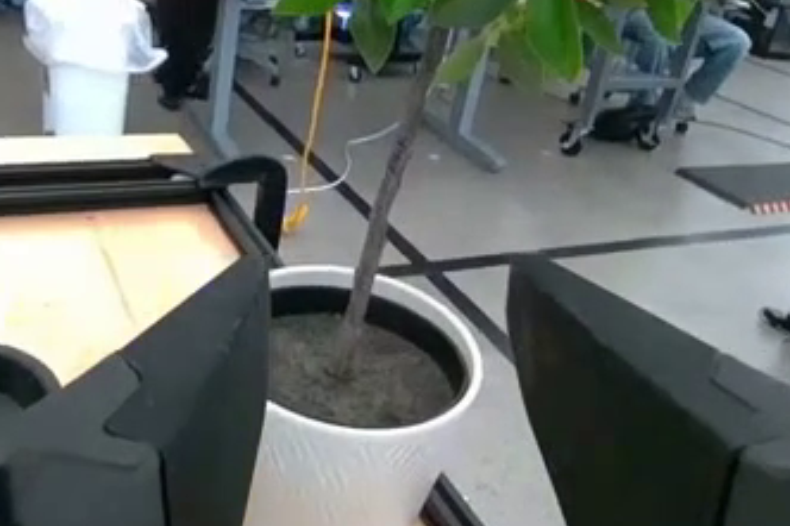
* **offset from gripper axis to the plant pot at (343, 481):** Right by 0.2 centimetres / down by 18.3 centimetres.
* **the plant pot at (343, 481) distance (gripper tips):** 24.0 centimetres.
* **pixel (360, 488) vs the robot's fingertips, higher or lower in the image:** Lower.
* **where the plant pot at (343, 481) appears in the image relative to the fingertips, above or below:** Below.
